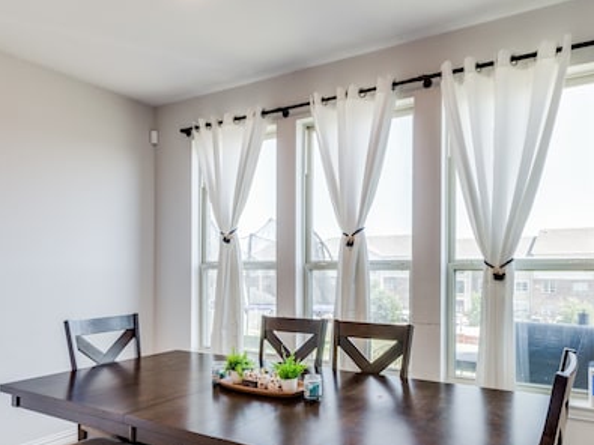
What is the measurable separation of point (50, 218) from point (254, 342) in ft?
5.85

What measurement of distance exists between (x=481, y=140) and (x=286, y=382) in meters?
1.74

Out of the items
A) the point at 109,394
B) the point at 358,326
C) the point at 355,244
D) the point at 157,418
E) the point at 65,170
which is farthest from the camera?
the point at 65,170

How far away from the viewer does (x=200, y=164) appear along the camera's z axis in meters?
3.86

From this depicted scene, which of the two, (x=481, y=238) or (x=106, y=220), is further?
(x=106, y=220)

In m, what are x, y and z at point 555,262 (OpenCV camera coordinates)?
(1.47, 0.23, 2.42)

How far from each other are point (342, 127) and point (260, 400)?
192cm

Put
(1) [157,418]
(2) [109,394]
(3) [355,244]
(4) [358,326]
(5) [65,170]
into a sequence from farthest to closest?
1. (5) [65,170]
2. (3) [355,244]
3. (4) [358,326]
4. (2) [109,394]
5. (1) [157,418]

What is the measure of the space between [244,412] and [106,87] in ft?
10.5

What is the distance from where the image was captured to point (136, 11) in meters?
2.73

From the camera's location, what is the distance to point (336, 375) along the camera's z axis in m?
2.13

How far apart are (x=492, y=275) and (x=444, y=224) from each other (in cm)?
47

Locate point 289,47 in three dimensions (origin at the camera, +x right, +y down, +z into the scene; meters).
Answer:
(-0.04, -1.16, 3.11)

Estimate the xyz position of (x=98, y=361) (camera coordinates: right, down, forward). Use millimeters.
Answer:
(-1091, 777, 2517)

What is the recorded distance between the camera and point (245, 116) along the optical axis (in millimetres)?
3675

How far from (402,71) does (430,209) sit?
0.93 m

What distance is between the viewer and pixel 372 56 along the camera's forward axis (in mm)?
3093

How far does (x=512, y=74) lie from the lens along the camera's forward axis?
2.48 metres

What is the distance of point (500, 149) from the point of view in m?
2.45

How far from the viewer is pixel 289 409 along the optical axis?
5.41ft

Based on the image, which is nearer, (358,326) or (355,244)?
(358,326)

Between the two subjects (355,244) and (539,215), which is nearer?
(539,215)

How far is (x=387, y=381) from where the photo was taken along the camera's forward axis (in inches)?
79.8
